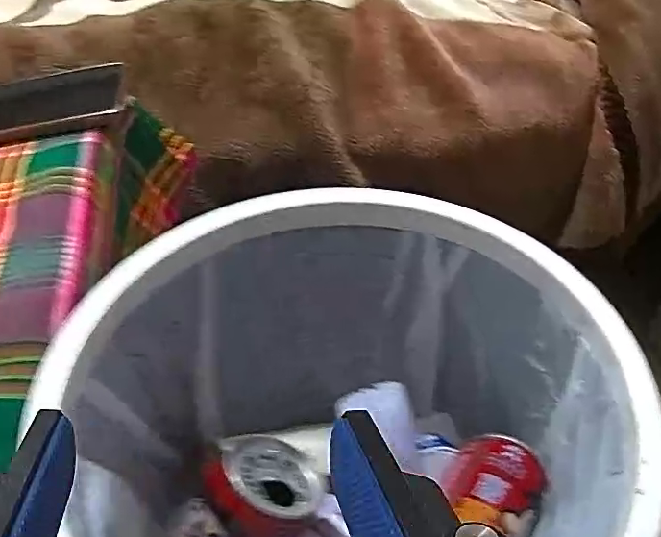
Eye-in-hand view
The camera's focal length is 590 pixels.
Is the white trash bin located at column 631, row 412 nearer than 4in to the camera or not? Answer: No.
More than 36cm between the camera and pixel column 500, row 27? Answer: Yes.
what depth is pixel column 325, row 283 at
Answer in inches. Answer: ~12.2in.
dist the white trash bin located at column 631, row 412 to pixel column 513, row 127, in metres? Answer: ~0.460m.
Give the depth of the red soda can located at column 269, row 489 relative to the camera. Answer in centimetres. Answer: ~24.2cm.
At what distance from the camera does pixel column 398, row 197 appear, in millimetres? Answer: ~292mm.
